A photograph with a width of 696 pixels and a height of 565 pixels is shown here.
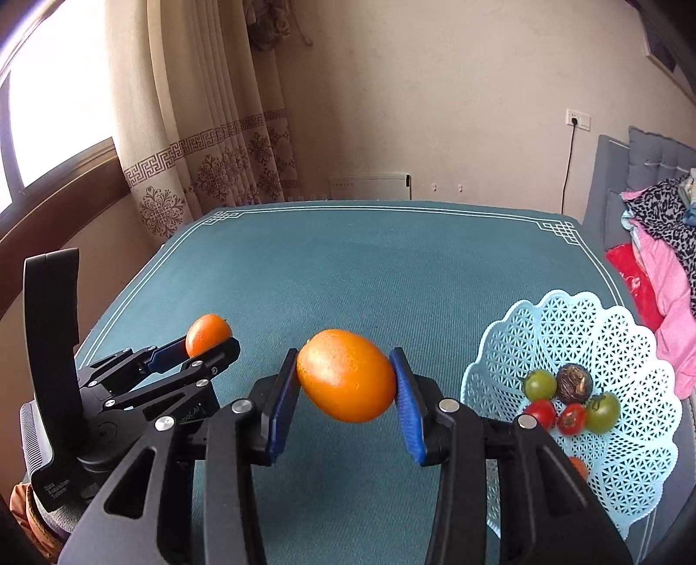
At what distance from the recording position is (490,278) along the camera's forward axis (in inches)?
11.12

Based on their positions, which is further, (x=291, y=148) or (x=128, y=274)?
(x=291, y=148)

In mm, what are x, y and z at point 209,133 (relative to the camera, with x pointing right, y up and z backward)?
(-370, 416, -569)

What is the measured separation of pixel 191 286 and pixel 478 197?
1377 millimetres

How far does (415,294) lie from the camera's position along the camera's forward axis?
0.281 meters

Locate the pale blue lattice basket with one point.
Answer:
(578, 326)

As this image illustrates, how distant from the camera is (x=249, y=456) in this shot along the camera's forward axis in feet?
0.204

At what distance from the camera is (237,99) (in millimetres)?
741

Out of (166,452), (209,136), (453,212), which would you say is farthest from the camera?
(209,136)

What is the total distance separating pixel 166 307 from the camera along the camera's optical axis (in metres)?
0.308

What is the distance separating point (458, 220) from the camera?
15.17 inches

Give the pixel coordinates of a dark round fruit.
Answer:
[573,383]

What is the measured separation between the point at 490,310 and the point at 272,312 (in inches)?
9.22

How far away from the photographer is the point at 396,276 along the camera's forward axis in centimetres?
30.6

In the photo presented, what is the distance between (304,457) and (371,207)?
39.0 cm

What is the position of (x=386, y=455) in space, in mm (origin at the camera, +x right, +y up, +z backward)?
(30, -122, -165)

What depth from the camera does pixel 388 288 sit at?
292mm

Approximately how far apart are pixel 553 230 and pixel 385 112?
104.8cm

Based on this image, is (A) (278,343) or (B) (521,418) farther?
(A) (278,343)
